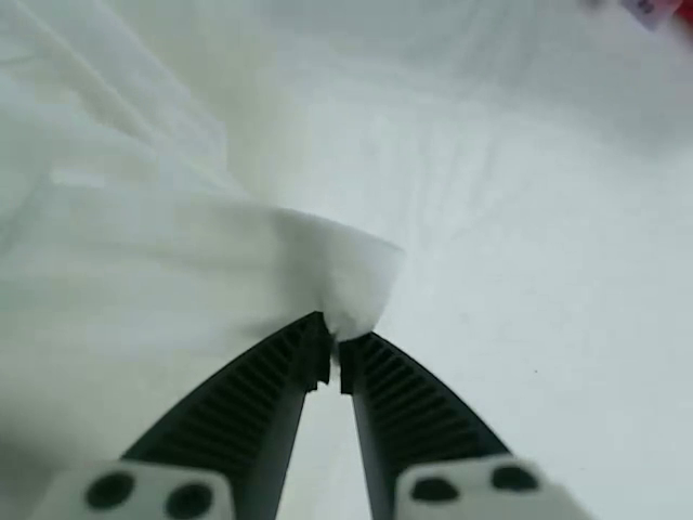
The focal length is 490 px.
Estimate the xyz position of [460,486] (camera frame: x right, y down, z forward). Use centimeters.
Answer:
(1.5, 3.4, 7.3)

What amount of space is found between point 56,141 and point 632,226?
0.20 metres

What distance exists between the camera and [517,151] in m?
0.17

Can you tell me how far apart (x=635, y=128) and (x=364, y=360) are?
12.7cm

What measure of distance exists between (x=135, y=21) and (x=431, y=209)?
112 millimetres

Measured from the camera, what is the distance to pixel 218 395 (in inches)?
3.92

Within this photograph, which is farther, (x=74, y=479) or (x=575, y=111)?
(x=575, y=111)

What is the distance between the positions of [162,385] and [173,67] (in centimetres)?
11.5

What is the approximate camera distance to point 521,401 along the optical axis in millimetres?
200

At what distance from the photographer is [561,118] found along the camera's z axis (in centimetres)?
16.6

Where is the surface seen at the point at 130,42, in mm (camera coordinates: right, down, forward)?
(-71, -68, 152)

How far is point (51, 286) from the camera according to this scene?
0.17 metres

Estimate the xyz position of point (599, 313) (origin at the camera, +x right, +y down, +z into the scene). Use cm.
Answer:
(9.3, 2.1, 19.0)

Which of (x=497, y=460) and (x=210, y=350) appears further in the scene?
(x=210, y=350)

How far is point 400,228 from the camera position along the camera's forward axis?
17.5cm

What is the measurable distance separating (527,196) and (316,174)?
7.5cm

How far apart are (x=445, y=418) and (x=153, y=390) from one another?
0.447 feet

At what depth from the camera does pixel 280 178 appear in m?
0.17

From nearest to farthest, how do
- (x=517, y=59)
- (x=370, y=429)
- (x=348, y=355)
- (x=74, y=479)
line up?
(x=74, y=479) < (x=370, y=429) < (x=348, y=355) < (x=517, y=59)

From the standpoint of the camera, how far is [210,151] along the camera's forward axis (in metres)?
0.16

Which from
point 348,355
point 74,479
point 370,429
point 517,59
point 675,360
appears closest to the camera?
point 74,479

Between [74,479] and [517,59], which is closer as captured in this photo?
[74,479]

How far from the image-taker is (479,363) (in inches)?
7.62
